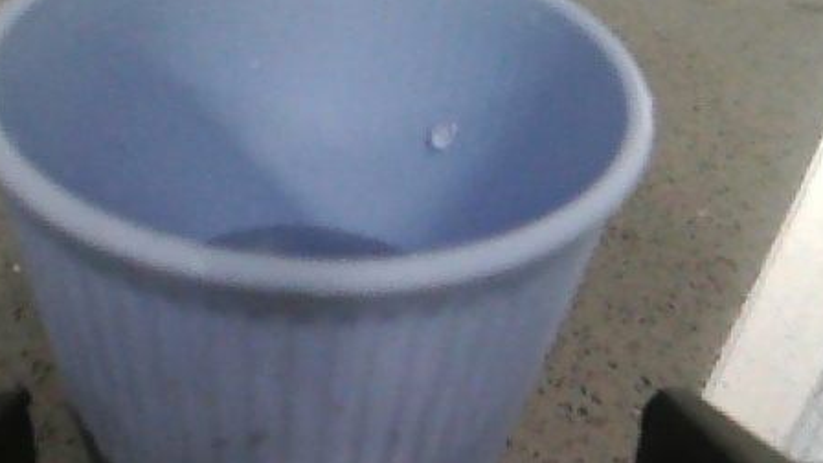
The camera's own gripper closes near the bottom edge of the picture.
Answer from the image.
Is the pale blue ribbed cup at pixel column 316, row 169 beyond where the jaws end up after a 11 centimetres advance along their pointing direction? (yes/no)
No
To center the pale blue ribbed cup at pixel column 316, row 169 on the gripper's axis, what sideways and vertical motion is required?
Left 0.6 centimetres, up 2.1 centimetres
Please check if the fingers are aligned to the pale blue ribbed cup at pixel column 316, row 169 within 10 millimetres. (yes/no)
No
